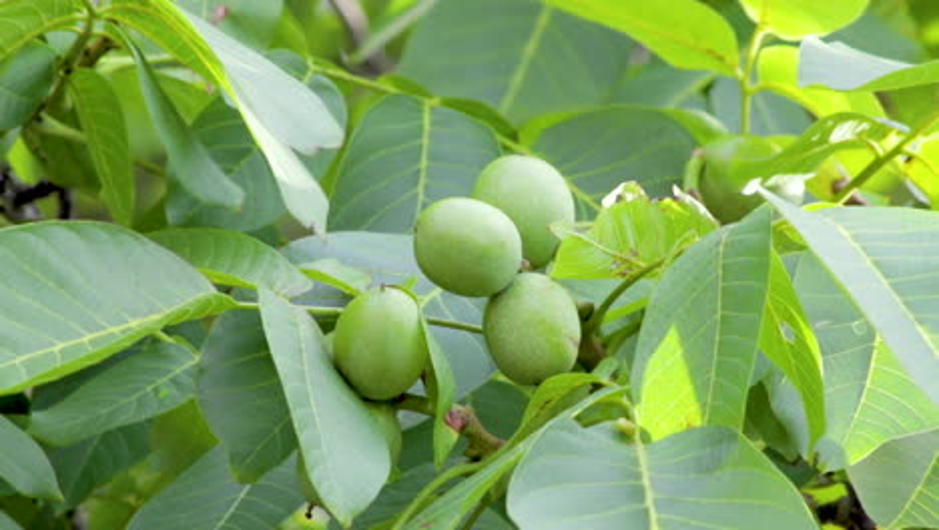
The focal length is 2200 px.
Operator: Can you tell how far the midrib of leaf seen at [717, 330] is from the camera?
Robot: Roughly 81.5 cm.
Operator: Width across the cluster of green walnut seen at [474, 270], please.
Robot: Roughly 8.4 cm.
